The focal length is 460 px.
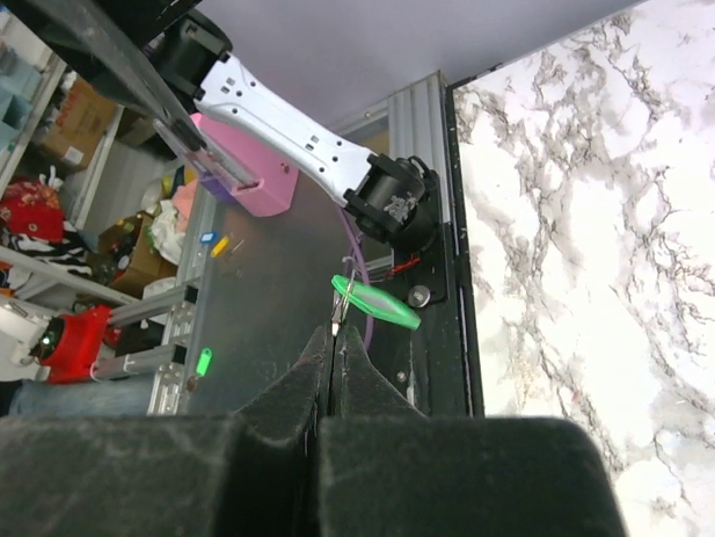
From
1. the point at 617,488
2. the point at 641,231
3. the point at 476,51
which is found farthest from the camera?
the point at 476,51

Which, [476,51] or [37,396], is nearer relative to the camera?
[476,51]

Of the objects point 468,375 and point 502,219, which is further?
point 502,219

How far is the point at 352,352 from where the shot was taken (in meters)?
0.117

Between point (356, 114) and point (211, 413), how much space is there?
55.3 centimetres

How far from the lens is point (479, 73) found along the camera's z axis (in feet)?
2.361

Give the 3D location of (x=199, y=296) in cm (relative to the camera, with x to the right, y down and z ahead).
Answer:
(-29.4, 5.2, 84.7)

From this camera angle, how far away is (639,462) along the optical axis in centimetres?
38.3

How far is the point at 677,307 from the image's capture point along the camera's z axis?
1.354ft

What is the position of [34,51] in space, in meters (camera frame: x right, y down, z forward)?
(-1.407, -0.943, 1.968)

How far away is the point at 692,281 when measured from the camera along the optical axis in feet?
1.360

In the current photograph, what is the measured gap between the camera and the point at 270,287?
0.747m

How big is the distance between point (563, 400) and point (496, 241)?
7.78 inches

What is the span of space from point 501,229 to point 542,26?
324 mm

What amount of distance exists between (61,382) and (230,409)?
49.5cm

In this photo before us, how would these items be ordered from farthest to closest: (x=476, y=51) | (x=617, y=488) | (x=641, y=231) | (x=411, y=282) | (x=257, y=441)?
1. (x=476, y=51)
2. (x=411, y=282)
3. (x=641, y=231)
4. (x=617, y=488)
5. (x=257, y=441)

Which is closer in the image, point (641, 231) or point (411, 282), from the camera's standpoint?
point (641, 231)

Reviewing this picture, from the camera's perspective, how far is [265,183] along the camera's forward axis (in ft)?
2.519

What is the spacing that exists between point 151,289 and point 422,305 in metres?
1.783

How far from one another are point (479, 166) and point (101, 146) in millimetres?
2056

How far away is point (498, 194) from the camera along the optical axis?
1.879 ft

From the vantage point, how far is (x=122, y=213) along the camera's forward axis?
247.8 centimetres

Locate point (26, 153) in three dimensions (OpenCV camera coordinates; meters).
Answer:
(-1.391, -0.481, 1.892)
